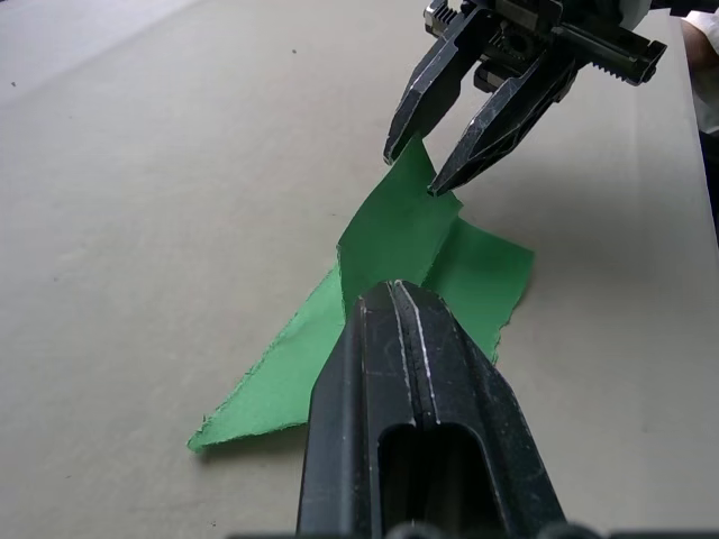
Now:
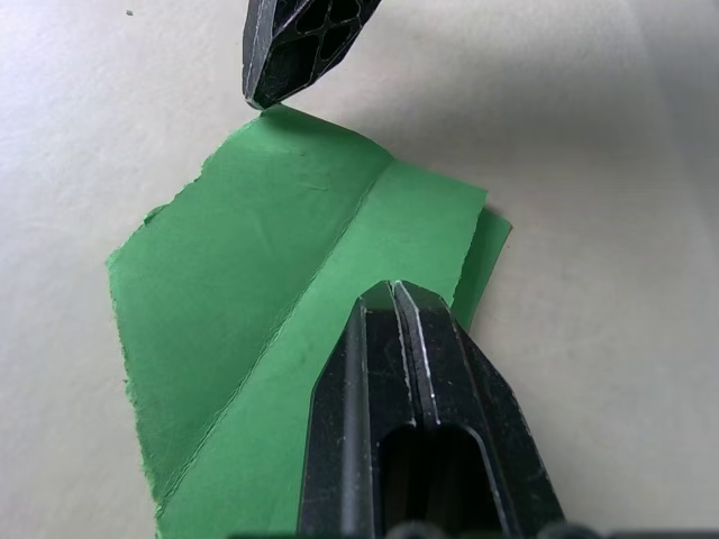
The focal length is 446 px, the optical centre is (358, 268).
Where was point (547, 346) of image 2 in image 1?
[528, 332]
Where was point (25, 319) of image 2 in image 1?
[222, 227]
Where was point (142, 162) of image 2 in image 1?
[296, 152]
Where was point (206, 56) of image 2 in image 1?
[344, 92]
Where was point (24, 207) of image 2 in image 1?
[222, 160]
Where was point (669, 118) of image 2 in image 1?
[647, 219]
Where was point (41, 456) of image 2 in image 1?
[229, 303]
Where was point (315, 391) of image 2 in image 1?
on the gripper
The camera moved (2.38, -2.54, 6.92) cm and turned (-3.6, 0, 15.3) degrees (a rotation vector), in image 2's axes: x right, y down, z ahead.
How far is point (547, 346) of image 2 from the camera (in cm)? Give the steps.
Same point in image 1: (528, 332)
Lens distortion: small
Without the rotation = (528, 332) rotated by (3.6, 0, -15.3) degrees = (534, 257)
Parallax in y = 257 - 346 = -89 px
Pixels from centre = 257 - 268 = -11 px
Depth = (focal length × move down - pixels from centre × move ahead) / parallax = (446 × (-2.54) - (-11) × 6.92) / (-89) = (-1132.84 - (-76.12)) / (-89) = -1056.72 / (-89) = 11.9 cm
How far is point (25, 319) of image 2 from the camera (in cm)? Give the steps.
Same point in image 1: (222, 227)
Lens distortion: small
Without the rotation = (222, 227) rotated by (3.6, 0, -15.3) degrees = (212, 237)
Parallax in x = 212 - 25 = 187 px
Pixels from centre = 212 - 358 = -146 px
Depth = (focal length × move right - pixels from centre × move ahead) / parallax = (446 × 2.38 - (-146) × 6.92) / 187 = (1061.48 - (-1010.32)) / 187 = 2071.8 / 187 = 11.1 cm
